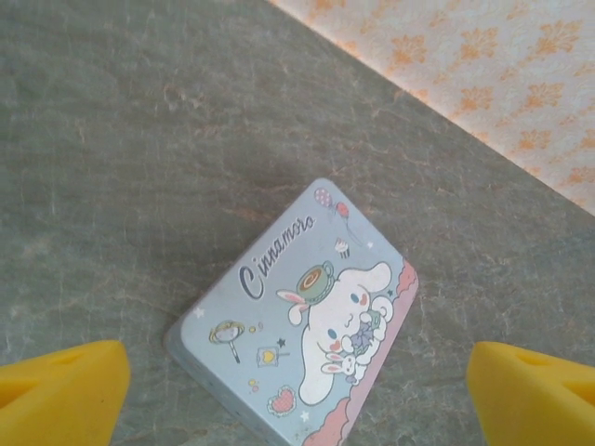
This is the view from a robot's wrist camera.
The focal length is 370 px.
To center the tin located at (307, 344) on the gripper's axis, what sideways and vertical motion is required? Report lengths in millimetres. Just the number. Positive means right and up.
7, -106
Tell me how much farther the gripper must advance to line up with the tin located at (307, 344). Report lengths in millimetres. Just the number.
115
